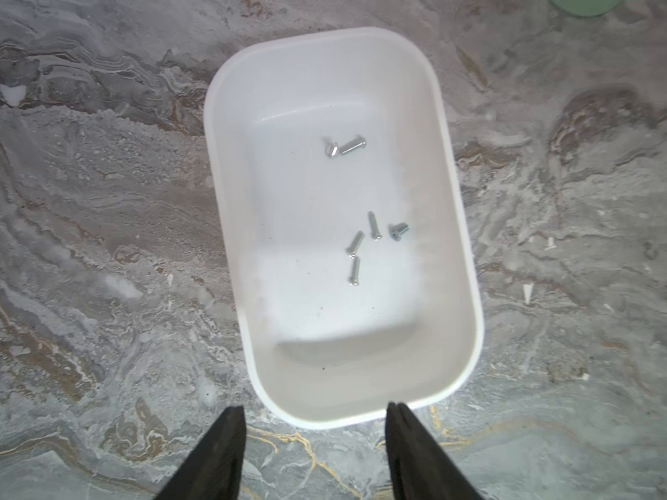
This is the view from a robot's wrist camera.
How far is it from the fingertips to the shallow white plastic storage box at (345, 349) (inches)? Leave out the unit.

6.0

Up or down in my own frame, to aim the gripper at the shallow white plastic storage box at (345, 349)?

down

